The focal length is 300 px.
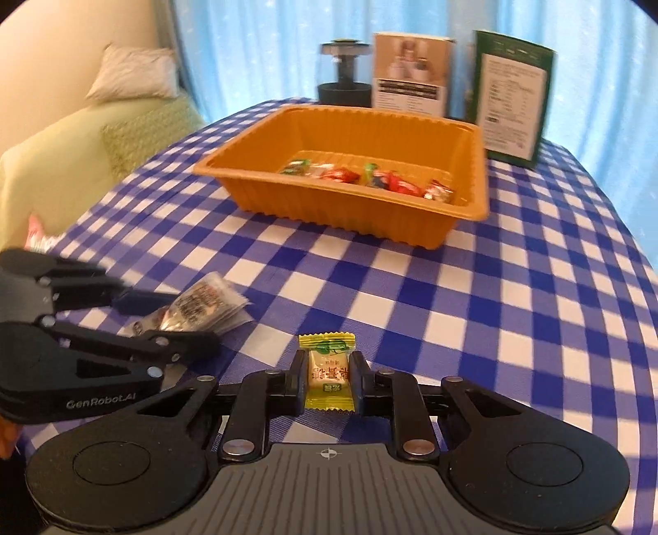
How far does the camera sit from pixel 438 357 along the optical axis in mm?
191

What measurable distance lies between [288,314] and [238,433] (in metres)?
0.164

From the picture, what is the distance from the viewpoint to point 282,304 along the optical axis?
0.231 meters

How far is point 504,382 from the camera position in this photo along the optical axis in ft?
0.562

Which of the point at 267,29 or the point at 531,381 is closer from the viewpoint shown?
the point at 531,381

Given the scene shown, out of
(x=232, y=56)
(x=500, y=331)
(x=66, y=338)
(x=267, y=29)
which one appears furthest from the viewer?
(x=232, y=56)

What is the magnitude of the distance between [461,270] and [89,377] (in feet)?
0.871

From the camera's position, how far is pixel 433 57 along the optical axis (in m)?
0.389

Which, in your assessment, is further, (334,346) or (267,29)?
(267,29)

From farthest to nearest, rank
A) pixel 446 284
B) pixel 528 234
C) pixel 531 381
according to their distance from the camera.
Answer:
pixel 528 234 → pixel 446 284 → pixel 531 381

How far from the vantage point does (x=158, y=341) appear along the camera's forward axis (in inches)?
5.56

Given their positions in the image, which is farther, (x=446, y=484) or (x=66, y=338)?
(x=66, y=338)

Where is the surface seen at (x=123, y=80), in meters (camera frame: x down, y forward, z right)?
(-0.891, 0.890, -0.895)

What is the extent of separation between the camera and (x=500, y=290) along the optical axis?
22.7 centimetres

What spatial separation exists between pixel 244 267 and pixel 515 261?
9.76 inches

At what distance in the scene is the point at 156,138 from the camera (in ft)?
3.304

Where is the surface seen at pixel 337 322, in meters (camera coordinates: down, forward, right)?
(0.027, 0.217, 0.006)

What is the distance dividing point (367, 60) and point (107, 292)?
619 mm

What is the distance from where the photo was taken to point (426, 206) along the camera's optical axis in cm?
20.3

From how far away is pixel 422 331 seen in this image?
0.677ft

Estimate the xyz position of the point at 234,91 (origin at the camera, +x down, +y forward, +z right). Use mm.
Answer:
(-848, 1110, -410)

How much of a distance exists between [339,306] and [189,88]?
5.063ft

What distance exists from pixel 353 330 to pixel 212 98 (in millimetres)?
1476
